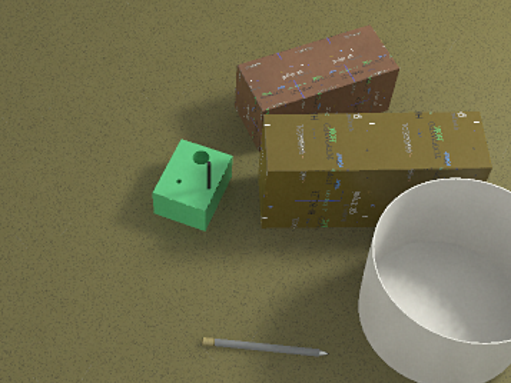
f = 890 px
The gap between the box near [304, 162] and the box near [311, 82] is 3.0 centimeters.
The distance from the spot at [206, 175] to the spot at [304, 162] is 10.2 centimeters.
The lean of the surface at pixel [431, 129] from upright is 90°.
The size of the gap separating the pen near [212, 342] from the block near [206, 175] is 12.5 centimeters.
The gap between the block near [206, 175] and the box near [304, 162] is 2.9 centimeters.
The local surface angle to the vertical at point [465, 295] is 90°.
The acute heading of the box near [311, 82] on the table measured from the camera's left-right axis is 23°.
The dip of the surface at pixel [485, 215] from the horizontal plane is 88°.
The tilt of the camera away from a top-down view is 34°.
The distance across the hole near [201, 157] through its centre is 1.8 centimeters.
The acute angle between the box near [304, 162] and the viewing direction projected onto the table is 83°.
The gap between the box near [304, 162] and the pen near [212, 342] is 13.4 centimeters.
